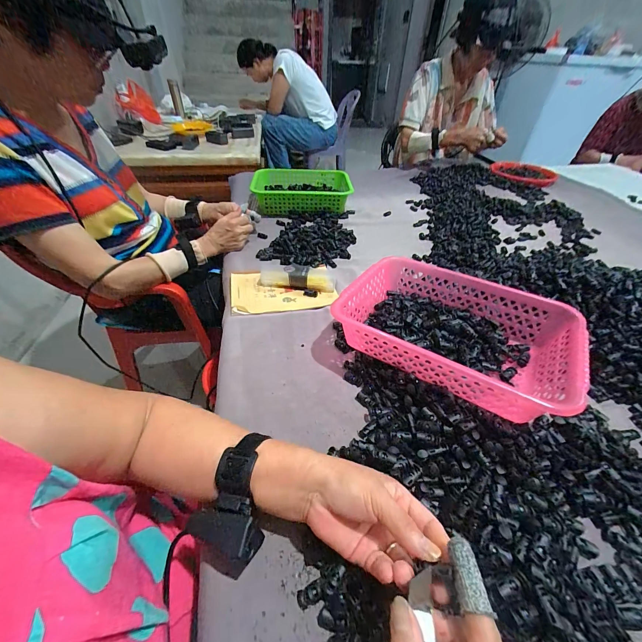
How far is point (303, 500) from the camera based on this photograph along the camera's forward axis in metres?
0.27

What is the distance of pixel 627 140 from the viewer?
4.924 feet

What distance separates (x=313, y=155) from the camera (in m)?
2.53

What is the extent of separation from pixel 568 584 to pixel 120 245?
2.813ft

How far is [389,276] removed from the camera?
1.803 feet

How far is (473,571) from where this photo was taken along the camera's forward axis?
0.685ft

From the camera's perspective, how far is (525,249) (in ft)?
2.60

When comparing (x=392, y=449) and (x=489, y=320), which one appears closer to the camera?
(x=392, y=449)

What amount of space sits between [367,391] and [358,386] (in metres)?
0.02

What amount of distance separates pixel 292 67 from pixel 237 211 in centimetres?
156.7

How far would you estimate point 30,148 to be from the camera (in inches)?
19.29

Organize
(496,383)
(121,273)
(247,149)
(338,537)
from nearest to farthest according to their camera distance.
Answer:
1. (338,537)
2. (496,383)
3. (121,273)
4. (247,149)

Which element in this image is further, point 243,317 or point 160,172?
point 160,172

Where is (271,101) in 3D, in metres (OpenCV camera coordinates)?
(-0.380, -1.690, 2.275)

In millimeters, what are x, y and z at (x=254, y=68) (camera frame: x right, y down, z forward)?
(-499, -1882, 2200)

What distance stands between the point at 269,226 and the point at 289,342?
1.661ft

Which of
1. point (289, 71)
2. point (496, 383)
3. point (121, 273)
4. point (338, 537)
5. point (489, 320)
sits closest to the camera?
point (338, 537)

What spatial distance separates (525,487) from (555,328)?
242 mm

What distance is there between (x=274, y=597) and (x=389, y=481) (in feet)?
0.48

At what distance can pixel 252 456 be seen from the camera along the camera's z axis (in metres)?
0.29

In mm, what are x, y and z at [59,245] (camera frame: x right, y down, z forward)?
(-460, -133, 519)

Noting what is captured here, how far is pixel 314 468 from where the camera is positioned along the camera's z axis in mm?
275

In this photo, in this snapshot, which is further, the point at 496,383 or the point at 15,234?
the point at 15,234
